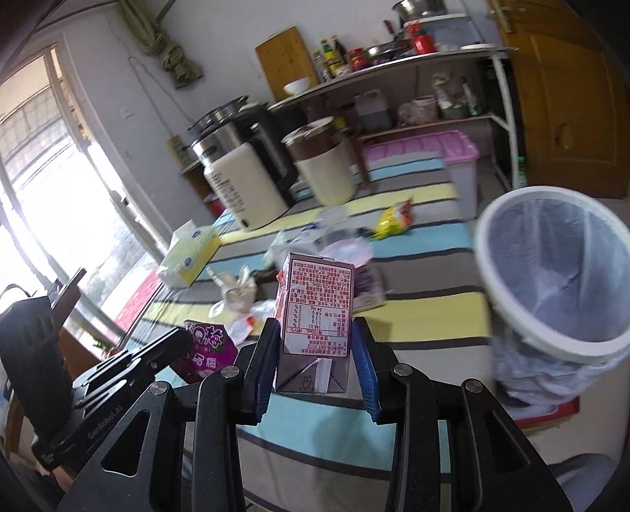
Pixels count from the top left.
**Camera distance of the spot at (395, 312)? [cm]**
Roughly 20.6 cm.

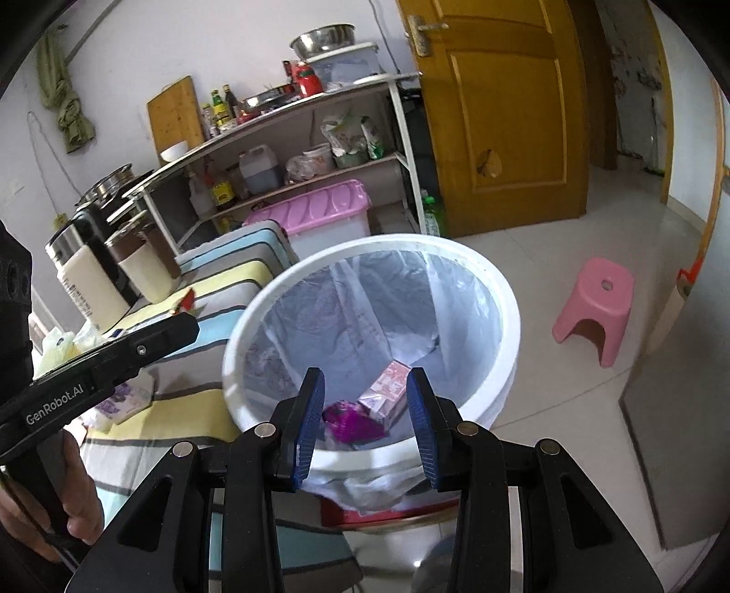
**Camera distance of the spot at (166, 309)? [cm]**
Roughly 34.2 cm.

